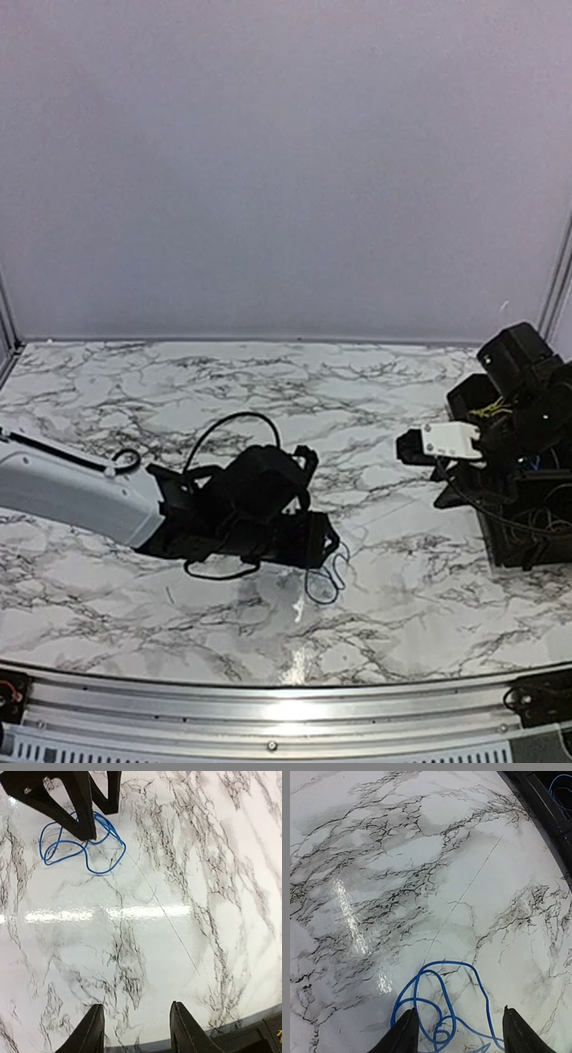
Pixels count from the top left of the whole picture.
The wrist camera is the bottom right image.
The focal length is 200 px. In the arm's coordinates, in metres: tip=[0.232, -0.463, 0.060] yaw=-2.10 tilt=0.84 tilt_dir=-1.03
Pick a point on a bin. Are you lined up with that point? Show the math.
Bin: at (564, 838)
Spot straight below the gripper: (430, 1005)
Error right in the picture ≈ 0.175 m
Error up in the picture ≈ 0.193 m
Picture right, in the arm's axes = (cos(yaw), sin(yaw)) = (cos(-2.10), sin(-2.10)) = (-0.505, -0.863)
Picture up, in the arm's axes = (-sin(yaw), cos(yaw)) = (0.863, -0.505)
Move = error right · picture right + error up · picture up = 0.175 · (-0.505, -0.863) + 0.193 · (0.863, -0.505) = (0.078, -0.248) m
Target = tip + move = (0.232, -0.463) + (0.078, -0.248) = (0.310, -0.711) m
Distance to move = √(0.078² + (-0.248)²) = 0.260 m
Lined up (within 0.02 m)? 0.260 ≥ 0.02, so no
